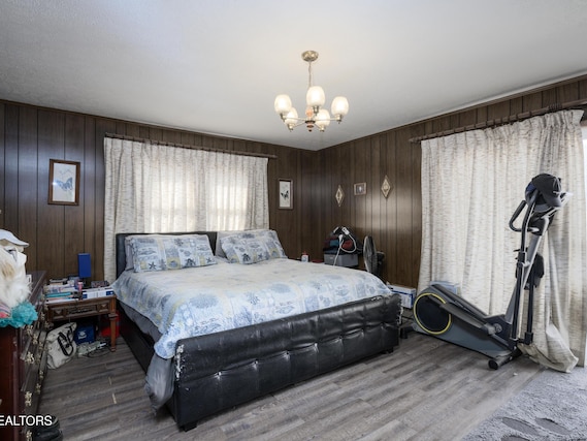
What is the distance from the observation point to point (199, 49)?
2380mm

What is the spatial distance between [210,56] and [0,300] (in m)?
2.08

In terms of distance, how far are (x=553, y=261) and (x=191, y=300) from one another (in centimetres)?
319

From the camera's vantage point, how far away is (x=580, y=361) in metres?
2.88

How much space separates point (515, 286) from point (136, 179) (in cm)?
425

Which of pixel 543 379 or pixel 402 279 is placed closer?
pixel 543 379

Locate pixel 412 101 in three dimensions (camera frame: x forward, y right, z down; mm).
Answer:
(3518, 1299, -1300)

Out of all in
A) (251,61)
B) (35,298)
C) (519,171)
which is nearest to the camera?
(35,298)

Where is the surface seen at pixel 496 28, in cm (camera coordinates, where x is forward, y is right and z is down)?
(219, 138, -130)

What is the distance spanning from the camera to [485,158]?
349 cm

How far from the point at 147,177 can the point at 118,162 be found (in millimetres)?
362

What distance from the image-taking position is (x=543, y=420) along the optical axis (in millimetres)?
2122

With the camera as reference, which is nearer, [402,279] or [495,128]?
[495,128]

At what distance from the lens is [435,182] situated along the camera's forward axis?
3.92 meters

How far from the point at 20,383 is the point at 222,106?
297 cm

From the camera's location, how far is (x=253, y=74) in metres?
2.80

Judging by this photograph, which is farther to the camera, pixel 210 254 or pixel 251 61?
pixel 210 254

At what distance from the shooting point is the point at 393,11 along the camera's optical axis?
2.00m

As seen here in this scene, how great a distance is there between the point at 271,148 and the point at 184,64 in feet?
9.07

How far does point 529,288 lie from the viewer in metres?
2.91

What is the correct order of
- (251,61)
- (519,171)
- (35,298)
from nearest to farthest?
1. (35,298)
2. (251,61)
3. (519,171)

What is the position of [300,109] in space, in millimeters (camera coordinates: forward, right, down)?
(3726, 83, -1288)

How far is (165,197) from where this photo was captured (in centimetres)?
422
